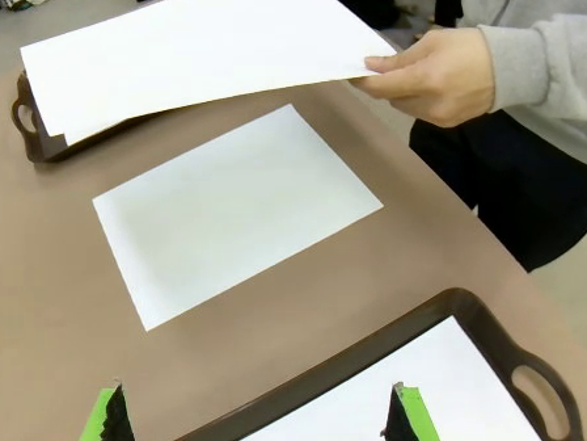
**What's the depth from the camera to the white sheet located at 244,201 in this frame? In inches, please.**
Approx. 21.5 in.

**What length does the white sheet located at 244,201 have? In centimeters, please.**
Approx. 29.4 cm.

